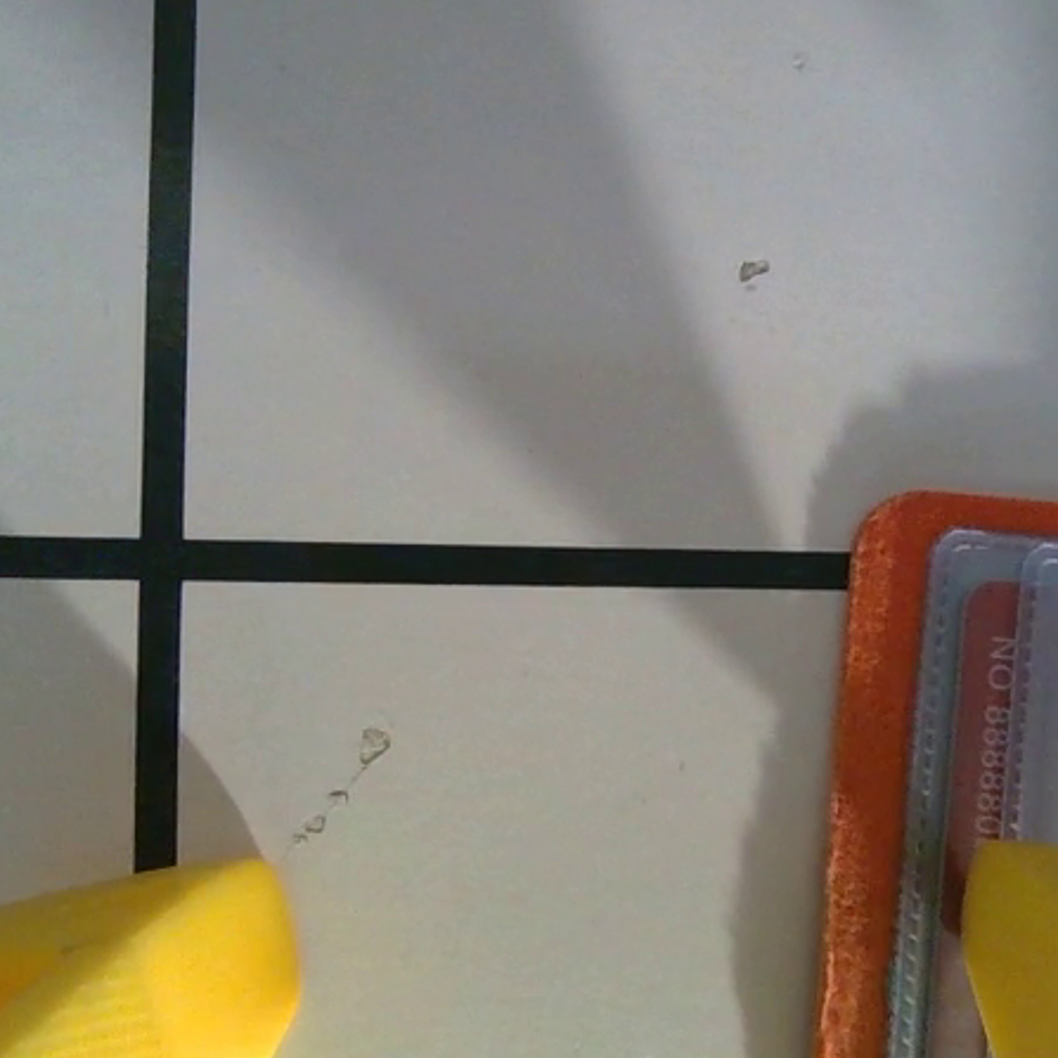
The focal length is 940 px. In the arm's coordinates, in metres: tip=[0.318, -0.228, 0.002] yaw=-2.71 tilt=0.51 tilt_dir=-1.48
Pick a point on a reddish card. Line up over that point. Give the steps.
Reddish card: pixel (990, 765)
Going straight down, the gripper lands at: (609, 878)
Gap right in the image ≈ 0.038 m
Gap up in the image ≈ 0.011 m
Image right, in the arm's axes = (cos(yaw), sin(yaw)) = (cos(-2.71), sin(-2.71)) = (-0.908, -0.418)
Image up, in the arm's axes = (-sin(yaw), cos(yaw)) = (0.418, -0.908)
Move = gap right × image right + gap up × image up = 0.038 × (-0.908, -0.418) + 0.011 × (0.418, -0.908) = (-0.030, -0.026) m
Target = tip + move = (0.318, -0.228) + (-0.030, -0.026) = (0.288, -0.254) m
Distance to move = √((-0.030)² + (-0.026)²) = 0.040 m
Lined up to begin with (within 0.02 m)? 0.040 ≥ 0.02, so no
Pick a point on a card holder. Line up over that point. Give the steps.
Card holder: pixel (881, 777)
Going straight down, the gripper lands at: (609, 878)
Gap right in the image ≈ 0.029 m
Gap up in the image ≈ 0.010 m
Image right, in the arm's axes = (cos(yaw), sin(yaw)) = (cos(-2.71), sin(-2.71)) = (-0.908, -0.418)
Image up, in the arm's axes = (-sin(yaw), cos(yaw)) = (0.418, -0.908)
Move = gap right × image right + gap up × image up = 0.029 × (-0.908, -0.418) + 0.010 × (0.418, -0.908) = (-0.022, -0.021) m
Target = tip + move = (0.318, -0.228) + (-0.022, -0.021) = (0.296, -0.249) m
Distance to move = √((-0.022)² + (-0.021)²) = 0.030 m
Lined up to begin with (within 0.02 m)? 0.030 ≥ 0.02, so no
